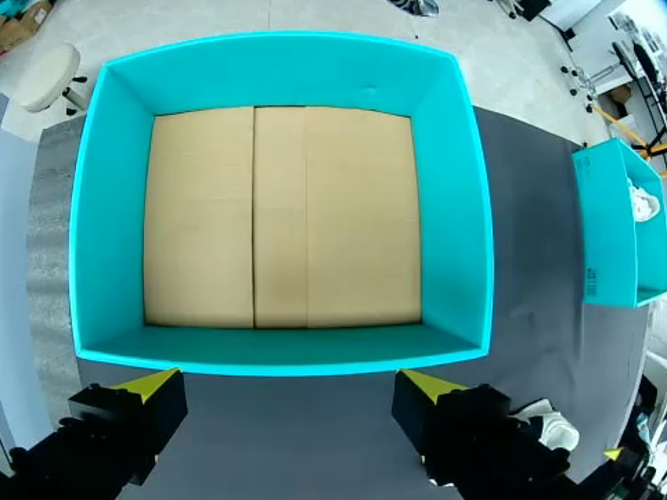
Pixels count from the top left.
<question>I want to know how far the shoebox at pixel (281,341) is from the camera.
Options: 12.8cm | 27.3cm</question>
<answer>27.3cm</answer>
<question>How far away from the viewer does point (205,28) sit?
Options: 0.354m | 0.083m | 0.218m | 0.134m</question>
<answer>0.354m</answer>
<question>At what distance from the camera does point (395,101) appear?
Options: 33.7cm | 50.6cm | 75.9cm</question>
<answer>33.7cm</answer>
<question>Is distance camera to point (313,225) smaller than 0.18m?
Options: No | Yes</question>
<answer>No</answer>
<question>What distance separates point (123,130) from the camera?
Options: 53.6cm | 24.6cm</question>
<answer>24.6cm</answer>
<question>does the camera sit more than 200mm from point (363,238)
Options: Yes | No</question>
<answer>Yes</answer>
